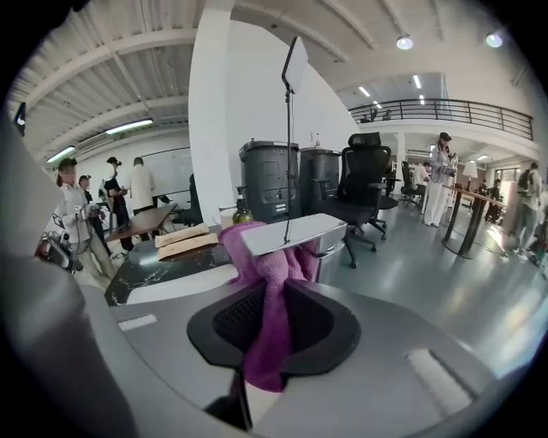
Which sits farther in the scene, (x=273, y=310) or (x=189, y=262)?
(x=189, y=262)

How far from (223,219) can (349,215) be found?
2.905 feet

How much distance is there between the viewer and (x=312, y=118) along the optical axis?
1.697 m

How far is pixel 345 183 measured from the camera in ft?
4.158

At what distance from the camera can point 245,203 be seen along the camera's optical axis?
1.080 feet

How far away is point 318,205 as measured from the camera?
1156mm

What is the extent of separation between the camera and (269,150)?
106.7cm

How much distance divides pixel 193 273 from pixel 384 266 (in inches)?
53.80

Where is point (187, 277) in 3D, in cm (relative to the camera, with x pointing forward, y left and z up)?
(27.1, 22.0, -15.9)

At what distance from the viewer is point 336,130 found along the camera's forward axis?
203.7 centimetres

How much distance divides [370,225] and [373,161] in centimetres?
100.8

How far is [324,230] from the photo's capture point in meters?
0.111

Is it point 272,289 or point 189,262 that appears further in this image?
point 189,262

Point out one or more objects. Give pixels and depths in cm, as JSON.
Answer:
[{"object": "cloth", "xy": [267, 294], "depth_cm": 9.9}, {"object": "office chair", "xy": [365, 185], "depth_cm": 106.5}]

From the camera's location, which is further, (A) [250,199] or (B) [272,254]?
(A) [250,199]

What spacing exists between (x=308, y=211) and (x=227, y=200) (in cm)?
116.2

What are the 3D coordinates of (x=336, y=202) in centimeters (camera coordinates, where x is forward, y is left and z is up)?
(122.3, -61.2, 12.5)

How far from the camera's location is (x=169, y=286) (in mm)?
235
